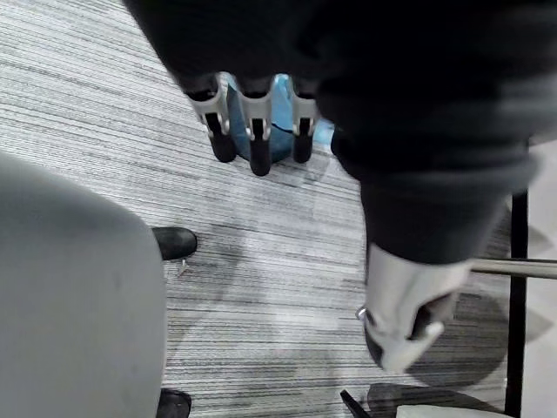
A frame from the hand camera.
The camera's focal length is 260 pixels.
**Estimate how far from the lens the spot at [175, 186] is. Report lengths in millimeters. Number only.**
548

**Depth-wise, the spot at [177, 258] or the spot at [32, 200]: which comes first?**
spot at [32, 200]

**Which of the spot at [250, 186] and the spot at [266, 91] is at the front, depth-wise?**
spot at [266, 91]

